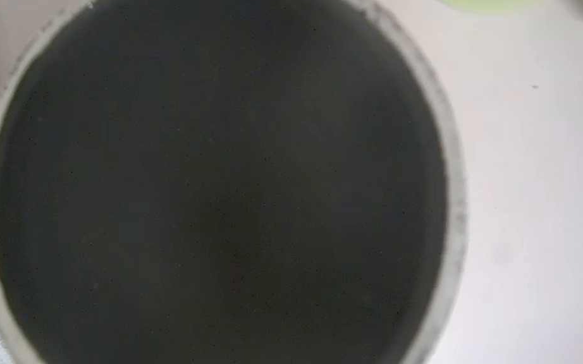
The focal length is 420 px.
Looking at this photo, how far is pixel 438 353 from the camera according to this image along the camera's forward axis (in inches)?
7.95

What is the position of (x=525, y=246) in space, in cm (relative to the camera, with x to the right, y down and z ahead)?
(9.7, 2.7, 20.9)

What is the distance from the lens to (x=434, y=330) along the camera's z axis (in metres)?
0.069

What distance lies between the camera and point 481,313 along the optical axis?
0.674ft

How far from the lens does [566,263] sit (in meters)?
0.213

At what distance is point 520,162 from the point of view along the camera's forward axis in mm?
208

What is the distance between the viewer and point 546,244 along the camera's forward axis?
0.211 m

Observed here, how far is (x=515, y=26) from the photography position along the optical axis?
20.6 centimetres

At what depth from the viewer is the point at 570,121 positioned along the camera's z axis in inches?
8.34

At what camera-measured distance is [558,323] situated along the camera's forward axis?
0.698 feet
